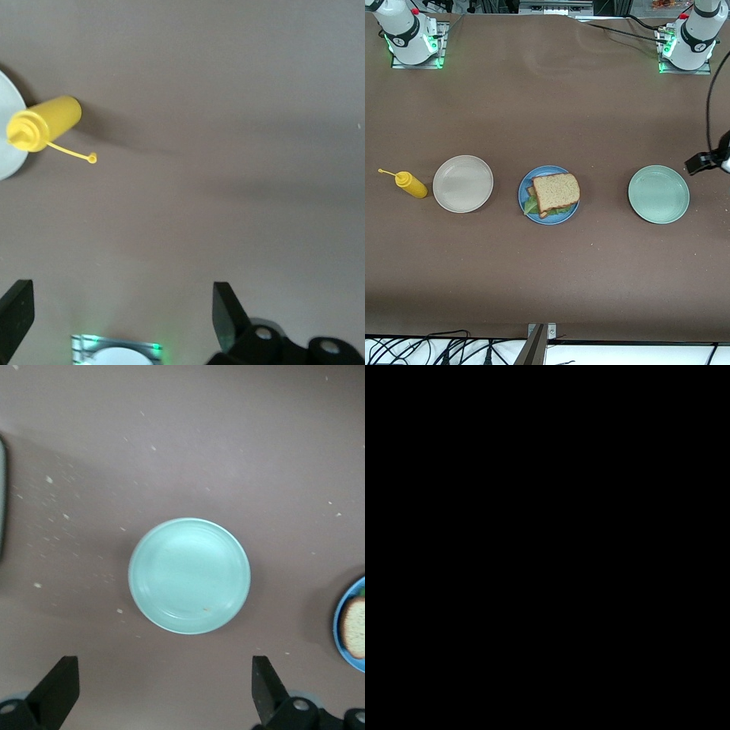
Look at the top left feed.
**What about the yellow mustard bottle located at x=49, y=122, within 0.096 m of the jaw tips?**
Nope

